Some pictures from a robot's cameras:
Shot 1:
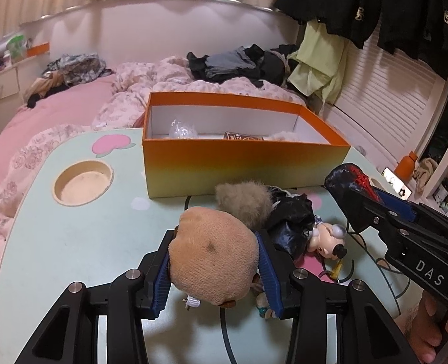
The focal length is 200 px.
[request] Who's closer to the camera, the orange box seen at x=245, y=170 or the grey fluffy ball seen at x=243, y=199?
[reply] the grey fluffy ball
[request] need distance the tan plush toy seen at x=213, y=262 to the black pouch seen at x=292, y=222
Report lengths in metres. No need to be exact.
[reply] around 0.07 meters
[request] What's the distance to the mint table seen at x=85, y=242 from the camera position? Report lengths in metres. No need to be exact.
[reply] around 0.14 meters
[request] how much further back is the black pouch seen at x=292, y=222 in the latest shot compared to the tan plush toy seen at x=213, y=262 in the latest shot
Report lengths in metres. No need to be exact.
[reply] around 0.05 meters
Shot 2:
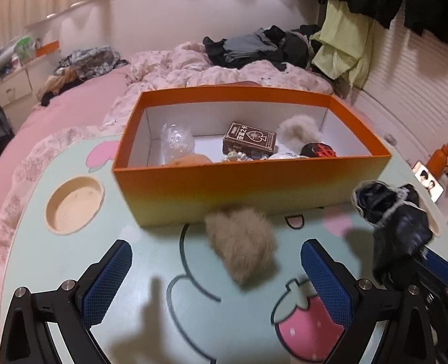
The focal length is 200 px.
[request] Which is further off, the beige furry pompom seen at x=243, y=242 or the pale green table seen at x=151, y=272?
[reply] the pale green table
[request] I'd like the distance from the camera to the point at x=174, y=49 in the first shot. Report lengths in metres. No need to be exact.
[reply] around 1.09 meters
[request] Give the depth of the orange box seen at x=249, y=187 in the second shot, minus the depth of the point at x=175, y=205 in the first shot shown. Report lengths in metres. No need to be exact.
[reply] -0.05 meters
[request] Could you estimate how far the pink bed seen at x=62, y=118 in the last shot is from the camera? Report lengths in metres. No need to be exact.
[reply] around 0.61 meters
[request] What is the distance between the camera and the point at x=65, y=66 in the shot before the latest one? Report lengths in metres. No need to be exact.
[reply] around 0.79 meters
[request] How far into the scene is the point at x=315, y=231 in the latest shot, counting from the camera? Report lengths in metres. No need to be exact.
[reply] around 0.16 meters
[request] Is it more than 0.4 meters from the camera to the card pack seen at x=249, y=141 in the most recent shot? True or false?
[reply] false
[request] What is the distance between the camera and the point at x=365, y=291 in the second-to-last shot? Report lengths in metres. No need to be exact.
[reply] around 0.06 meters
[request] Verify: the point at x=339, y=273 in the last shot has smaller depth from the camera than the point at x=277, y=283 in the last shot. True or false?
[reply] true
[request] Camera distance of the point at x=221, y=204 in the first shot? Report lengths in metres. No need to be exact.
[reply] around 0.16 meters
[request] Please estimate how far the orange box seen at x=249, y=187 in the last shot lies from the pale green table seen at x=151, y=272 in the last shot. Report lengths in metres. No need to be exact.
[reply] around 0.09 meters
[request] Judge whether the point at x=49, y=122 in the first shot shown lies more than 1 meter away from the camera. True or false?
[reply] false
